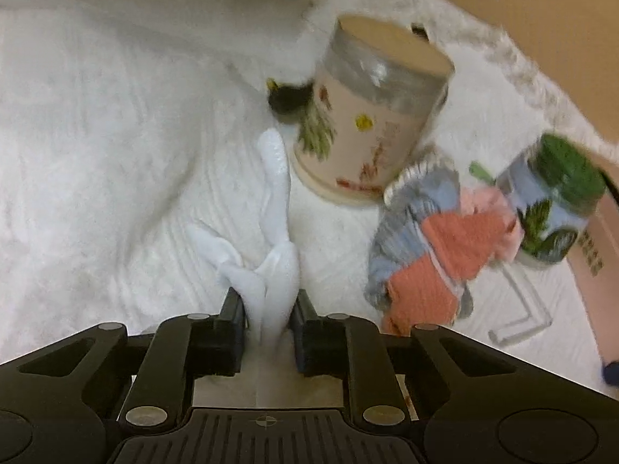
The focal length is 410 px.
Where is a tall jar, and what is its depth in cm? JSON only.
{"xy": [381, 81], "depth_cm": 19.3}
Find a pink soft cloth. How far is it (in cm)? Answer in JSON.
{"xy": [485, 199], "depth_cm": 23.8}
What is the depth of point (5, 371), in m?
0.064
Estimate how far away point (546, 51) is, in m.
0.352
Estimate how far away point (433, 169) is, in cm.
23.0
